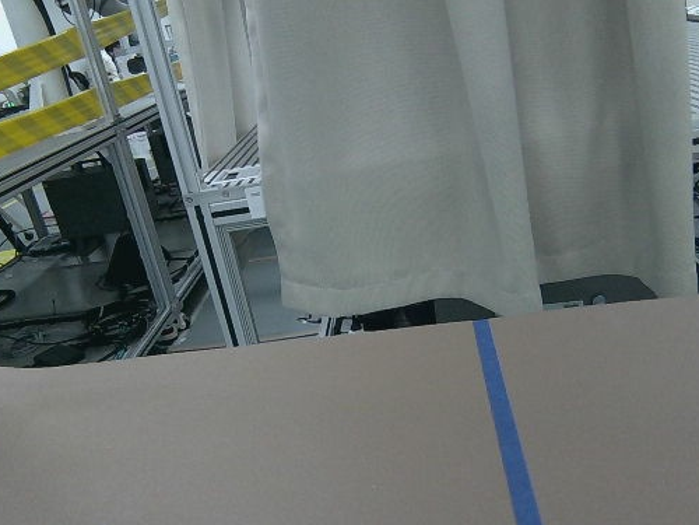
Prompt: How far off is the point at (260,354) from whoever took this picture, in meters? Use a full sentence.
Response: The point at (260,354) sits 0.440 m from the camera.

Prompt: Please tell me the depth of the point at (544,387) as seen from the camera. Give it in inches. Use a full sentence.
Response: From the lens, the point at (544,387) is about 13.8 in away.

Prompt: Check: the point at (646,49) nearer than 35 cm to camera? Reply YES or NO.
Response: NO

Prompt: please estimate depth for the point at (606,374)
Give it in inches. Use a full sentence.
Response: From the lens, the point at (606,374) is about 13.8 in away.

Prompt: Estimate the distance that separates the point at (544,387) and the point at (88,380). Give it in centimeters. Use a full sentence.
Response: The actual distance between the point at (544,387) and the point at (88,380) is close to 30.4 cm.

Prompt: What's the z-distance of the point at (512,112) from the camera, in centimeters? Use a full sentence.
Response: From the lens, the point at (512,112) is about 87.4 cm away.

